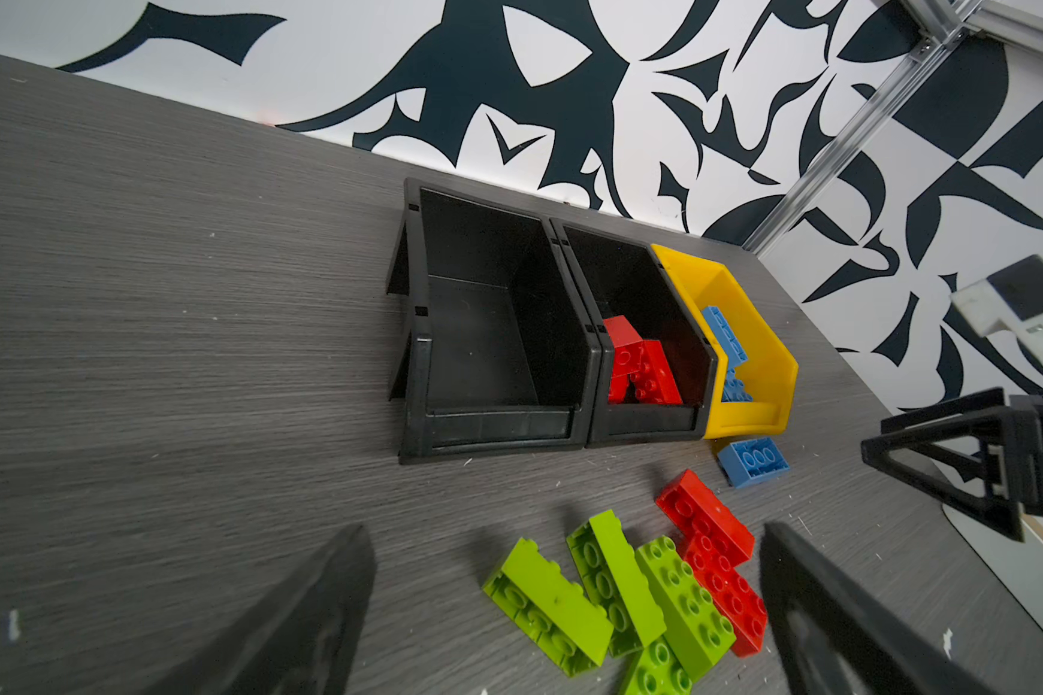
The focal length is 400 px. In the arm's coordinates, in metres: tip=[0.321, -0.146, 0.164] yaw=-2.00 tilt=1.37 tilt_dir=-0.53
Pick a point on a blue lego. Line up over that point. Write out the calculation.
Blue lego: pixel (752, 461)
Spot straight below the gripper: (409, 693)
Offset right in the picture ≈ 0.256 m
Offset up in the picture ≈ 0.160 m
Picture right, in the arm's axes = (cos(yaw), sin(yaw)) = (cos(-2.00), sin(-2.00)) = (-0.416, -0.909)
Picture up, in the arm's axes = (-sin(yaw), cos(yaw)) = (0.909, -0.416)
Move = offset right × picture right + offset up × picture up = 0.256 × (-0.416, -0.909) + 0.160 × (0.909, -0.416) = (0.039, -0.299) m
New position = tip + move = (0.321, -0.146) + (0.039, -0.299) = (0.360, -0.445) m
Distance to move = √(0.039² + (-0.299)²) = 0.302 m
Lined up before moving (within 0.02 m)? 0.302 ≥ 0.02, so no
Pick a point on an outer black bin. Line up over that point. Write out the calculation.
Outer black bin: pixel (496, 369)
Spot straight below the gripper: (409, 693)
Offset right in the picture ≈ 0.016 m
Offset up in the picture ≈ 0.186 m
Picture right, in the arm's axes = (cos(yaw), sin(yaw)) = (cos(-2.00), sin(-2.00)) = (-0.416, -0.909)
Picture up, in the arm's axes = (-sin(yaw), cos(yaw)) = (0.909, -0.416)
Move = offset right × picture right + offset up × picture up = 0.016 × (-0.416, -0.909) + 0.186 × (0.909, -0.416) = (0.162, -0.092) m
New position = tip + move = (0.321, -0.146) + (0.162, -0.092) = (0.483, -0.238) m
Distance to move = √(0.162² + (-0.092)²) = 0.186 m
Lined up before moving (within 0.02 m)? 0.186 ≥ 0.02, so no
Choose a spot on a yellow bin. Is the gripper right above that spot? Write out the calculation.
Yellow bin: pixel (704, 282)
Spot straight below the gripper: (409, 693)
Offset right in the picture ≈ 0.237 m
Offset up in the picture ≈ 0.355 m
Picture right, in the arm's axes = (cos(yaw), sin(yaw)) = (cos(-2.00), sin(-2.00)) = (-0.416, -0.909)
Picture up, in the arm's axes = (-sin(yaw), cos(yaw)) = (0.909, -0.416)
Move = offset right × picture right + offset up × picture up = 0.237 × (-0.416, -0.909) + 0.355 × (0.909, -0.416) = (0.224, -0.363) m
New position = tip + move = (0.321, -0.146) + (0.224, -0.363) = (0.545, -0.509) m
Distance to move = √(0.224² + (-0.363)²) = 0.427 m
Lined up (within 0.02 m)? 0.427 ≥ 0.02, so no
